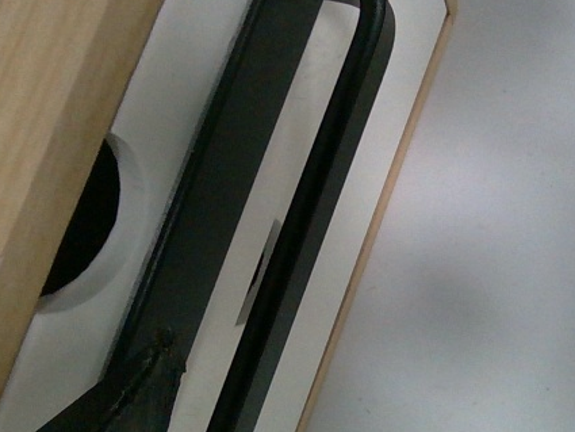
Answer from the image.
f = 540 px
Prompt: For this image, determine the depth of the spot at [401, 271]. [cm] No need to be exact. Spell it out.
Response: Twenty-nine centimetres

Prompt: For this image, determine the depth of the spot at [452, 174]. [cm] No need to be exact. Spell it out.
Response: Twenty-nine centimetres

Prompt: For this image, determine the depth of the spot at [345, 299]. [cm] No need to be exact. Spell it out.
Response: Thirty centimetres

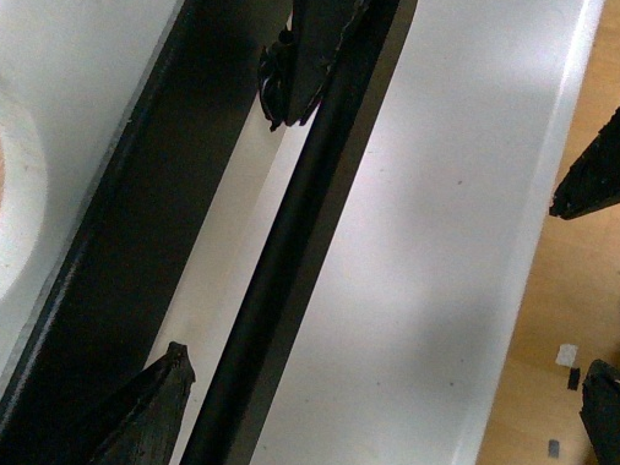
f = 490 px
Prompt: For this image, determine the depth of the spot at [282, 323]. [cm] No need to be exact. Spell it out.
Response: Nine centimetres

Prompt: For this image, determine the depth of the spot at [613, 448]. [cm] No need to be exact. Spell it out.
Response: Eight centimetres

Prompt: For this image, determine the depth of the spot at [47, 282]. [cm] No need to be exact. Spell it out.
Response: Eight centimetres

